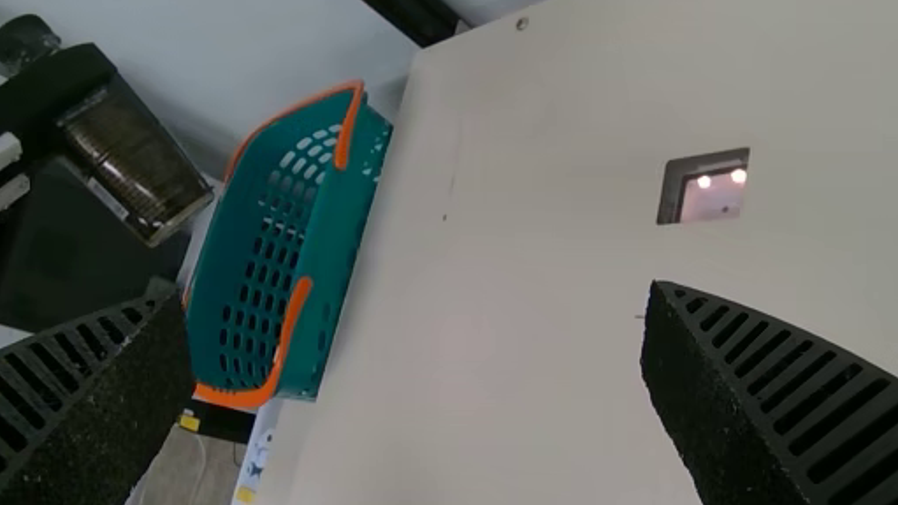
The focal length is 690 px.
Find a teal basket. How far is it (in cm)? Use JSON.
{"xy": [276, 261], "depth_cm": 94.0}
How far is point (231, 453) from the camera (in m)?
2.249
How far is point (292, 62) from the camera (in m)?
1.027
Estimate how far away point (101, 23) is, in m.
1.039
